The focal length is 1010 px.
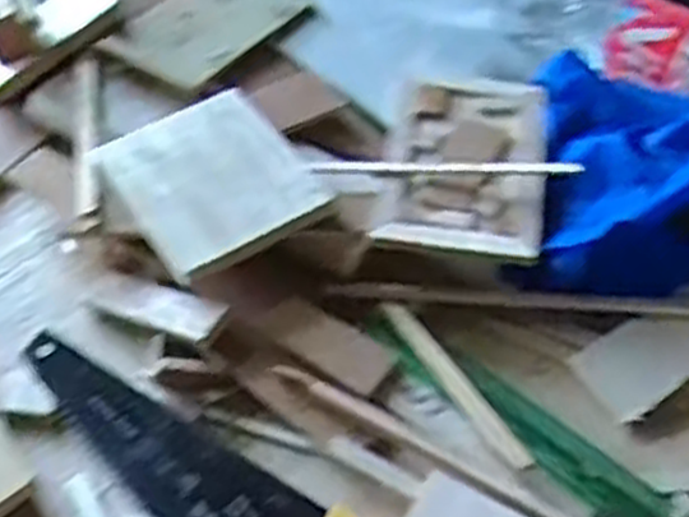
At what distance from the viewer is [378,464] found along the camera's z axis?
0.691 metres

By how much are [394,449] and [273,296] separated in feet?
0.527

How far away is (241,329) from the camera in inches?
29.72

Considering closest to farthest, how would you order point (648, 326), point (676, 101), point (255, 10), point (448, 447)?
point (448, 447) < point (648, 326) < point (676, 101) < point (255, 10)

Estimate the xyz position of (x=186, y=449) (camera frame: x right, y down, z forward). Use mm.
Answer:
(-109, 132, 701)

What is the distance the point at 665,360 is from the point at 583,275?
0.287ft

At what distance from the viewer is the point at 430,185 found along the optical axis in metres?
0.820

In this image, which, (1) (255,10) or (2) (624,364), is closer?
(2) (624,364)

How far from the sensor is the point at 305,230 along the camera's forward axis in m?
0.783

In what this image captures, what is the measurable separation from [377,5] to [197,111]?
0.269 meters

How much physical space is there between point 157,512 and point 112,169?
284 millimetres

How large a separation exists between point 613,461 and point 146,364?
34.2 cm

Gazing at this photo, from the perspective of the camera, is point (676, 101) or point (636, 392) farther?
point (676, 101)

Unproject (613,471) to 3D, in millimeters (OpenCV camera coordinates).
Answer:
(182, 145, 686)

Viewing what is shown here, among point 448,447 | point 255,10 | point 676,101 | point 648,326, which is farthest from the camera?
point 255,10

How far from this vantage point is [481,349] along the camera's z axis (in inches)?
30.03

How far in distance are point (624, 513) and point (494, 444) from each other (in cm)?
9.5

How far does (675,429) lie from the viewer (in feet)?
2.370

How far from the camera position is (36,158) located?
86.1 centimetres

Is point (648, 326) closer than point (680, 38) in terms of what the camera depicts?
Yes

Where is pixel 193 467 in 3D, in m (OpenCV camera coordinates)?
(-0.103, 0.143, 0.693)

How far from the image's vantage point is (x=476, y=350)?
29.94 inches

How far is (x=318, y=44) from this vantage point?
976mm
